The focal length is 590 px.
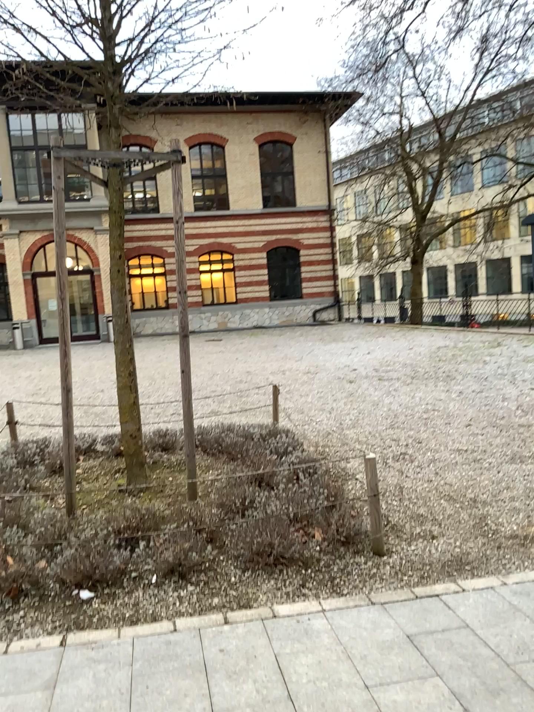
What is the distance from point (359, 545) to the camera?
3555 mm

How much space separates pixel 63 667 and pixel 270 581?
1.14m

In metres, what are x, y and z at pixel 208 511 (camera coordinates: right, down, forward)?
(-0.37, 1.05, 3.80)

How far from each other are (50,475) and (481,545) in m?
3.04

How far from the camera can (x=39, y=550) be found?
3352 millimetres

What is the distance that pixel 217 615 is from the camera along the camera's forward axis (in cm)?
289

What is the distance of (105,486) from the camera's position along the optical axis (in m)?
4.25

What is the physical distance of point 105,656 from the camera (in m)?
2.55

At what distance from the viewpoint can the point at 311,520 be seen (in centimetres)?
374

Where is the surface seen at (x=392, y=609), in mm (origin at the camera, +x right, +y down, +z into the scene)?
(610, 1259, 2846)

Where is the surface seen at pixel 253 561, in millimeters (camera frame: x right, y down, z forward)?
(-74, 1243, 3430)

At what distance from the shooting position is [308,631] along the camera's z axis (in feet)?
8.81

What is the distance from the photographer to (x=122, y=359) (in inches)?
174

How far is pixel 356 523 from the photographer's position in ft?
12.1

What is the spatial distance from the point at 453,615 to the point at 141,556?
168 centimetres
